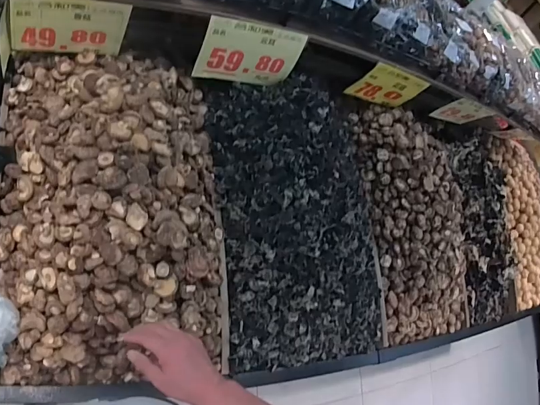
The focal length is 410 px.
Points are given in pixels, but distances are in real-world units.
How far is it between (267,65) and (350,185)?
29.7 centimetres

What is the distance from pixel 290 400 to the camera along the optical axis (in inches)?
65.63

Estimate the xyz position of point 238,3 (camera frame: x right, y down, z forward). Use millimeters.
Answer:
(-34, -373, 716)

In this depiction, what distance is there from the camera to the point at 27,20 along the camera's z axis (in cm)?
58.6

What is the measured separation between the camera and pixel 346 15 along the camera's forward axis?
2.633 ft

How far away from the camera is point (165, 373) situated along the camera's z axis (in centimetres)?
49.0

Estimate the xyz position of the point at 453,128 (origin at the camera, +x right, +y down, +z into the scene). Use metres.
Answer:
(0.721, -0.281, 1.441)

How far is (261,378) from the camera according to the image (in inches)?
29.22

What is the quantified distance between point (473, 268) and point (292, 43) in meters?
0.883

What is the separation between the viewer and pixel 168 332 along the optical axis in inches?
20.22

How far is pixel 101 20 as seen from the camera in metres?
0.644

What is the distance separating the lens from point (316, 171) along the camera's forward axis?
789mm

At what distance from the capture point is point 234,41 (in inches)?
30.11

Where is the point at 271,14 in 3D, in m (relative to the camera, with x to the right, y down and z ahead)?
(0.027, -0.363, 0.750)
